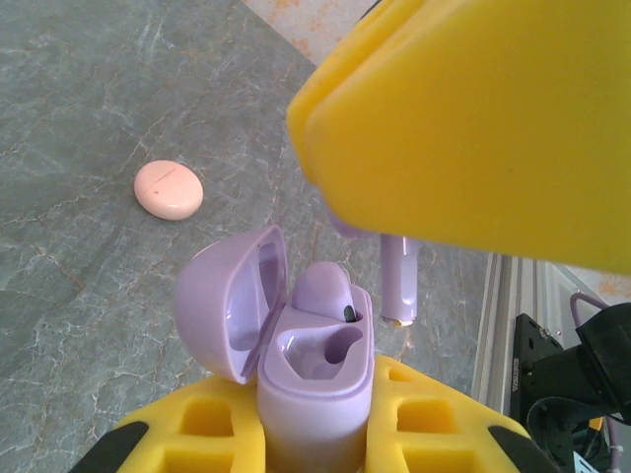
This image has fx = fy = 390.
pixel (545, 235) depth (from camera): 1.5 inches.
pixel (627, 344) distance from viewpoint: 12.1 inches.
range to pixel (222, 227): 12.3 inches.
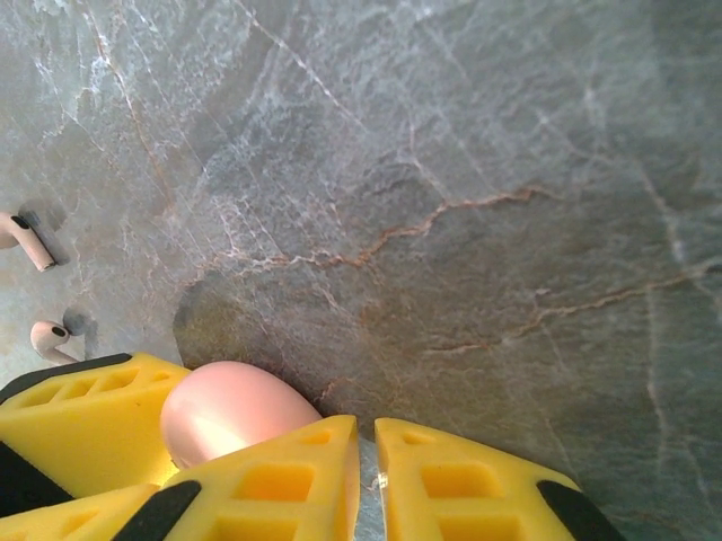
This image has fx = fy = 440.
pixel (185, 460) depth (from camera): 4.1 inches.
pixel (146, 384) distance from viewpoint: 4.8 inches.
range to pixel (285, 70): 2.5 inches.
